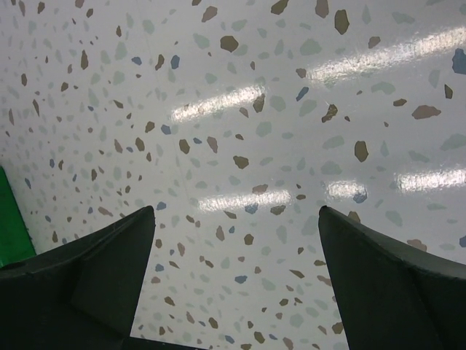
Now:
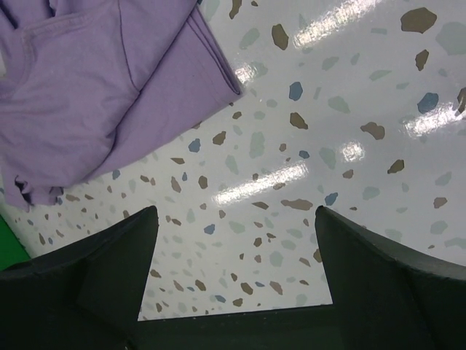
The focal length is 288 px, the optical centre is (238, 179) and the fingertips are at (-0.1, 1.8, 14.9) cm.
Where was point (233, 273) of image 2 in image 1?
[250, 321]
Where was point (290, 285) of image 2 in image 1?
[301, 345]
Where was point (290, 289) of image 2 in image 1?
[300, 347]
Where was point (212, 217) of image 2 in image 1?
[246, 270]
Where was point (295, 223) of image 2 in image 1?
[325, 297]
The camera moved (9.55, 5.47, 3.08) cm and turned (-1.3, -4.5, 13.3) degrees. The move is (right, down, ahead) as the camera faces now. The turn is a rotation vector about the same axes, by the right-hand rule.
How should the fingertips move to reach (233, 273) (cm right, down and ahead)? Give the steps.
Match in image 1: (250, 321)
Lens distortion: small
Corrected for the turn = (250, 321) rotated by (1.3, 4.5, -13.3) degrees = (304, 305)
Parallax in x = 304 - 233 = 71 px
Pixels from centre = 304 - 238 = 66 px
Depth = (focal length * move right - pixels from centre * move ahead) / parallax = (288 * 9.55 - 66 * 3.08) / 71 = (2750.4 - 203.28) / 71 = 2547.12 / 71 = 35.9 cm
Right of the camera = (x - centre x) * depth / focal length = (233 - 238) * 35.9 / 288 = -0.6 cm
Down from the camera = (y - centre y) * depth / focal length = (273 - 179) * 35.9 / 288 = 11.7 cm
From the fingertips = (right, down, depth) - fingertips = (-0.6, 11.7, 35.9) - (-0.1, 1.8, 14.9) = (-0.5, 9.9, 21.0) cm
Between the fingers? no
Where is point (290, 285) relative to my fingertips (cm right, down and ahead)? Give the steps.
Match in image 1: (301, 345)
Lens distortion: small
Corrected for the turn = (301, 345) rotated by (1.3, 4.5, -13.3) degrees = (361, 319)
Parallax in x = 361 - 290 = 71 px
Pixels from centre = 361 - 238 = 123 px
Depth = (focal length * move right - pixels from centre * move ahead) / parallax = (288 * 9.55 - 123 * 3.08) / 71 = (2750.4 - 378.84) / 71 = 2371.56 / 71 = 33.4 cm
Right of the camera = (x - centre x) * depth / focal length = (290 - 238) * 33.4 / 288 = 6.0 cm
Down from the camera = (y - centre y) * depth / focal length = (285 - 179) * 33.4 / 288 = 12.3 cm
From the fingertips = (right, down, depth) - fingertips = (6.0, 12.3, 33.4) - (-0.1, 1.8, 14.9) = (6.1, 10.5, 18.5) cm
Between the fingers? no
